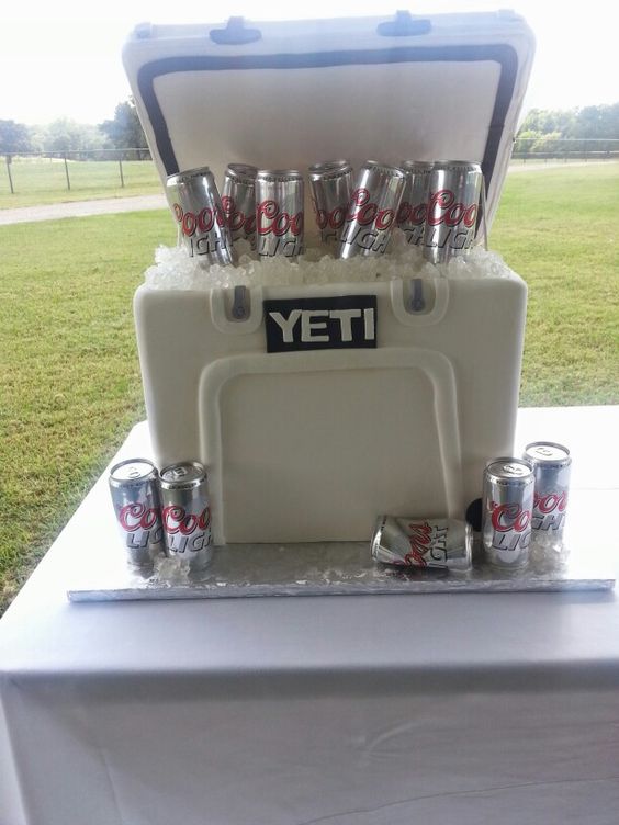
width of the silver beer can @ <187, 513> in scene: 5.6 cm
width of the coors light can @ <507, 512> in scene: 5.4 cm
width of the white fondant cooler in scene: 44.4 cm
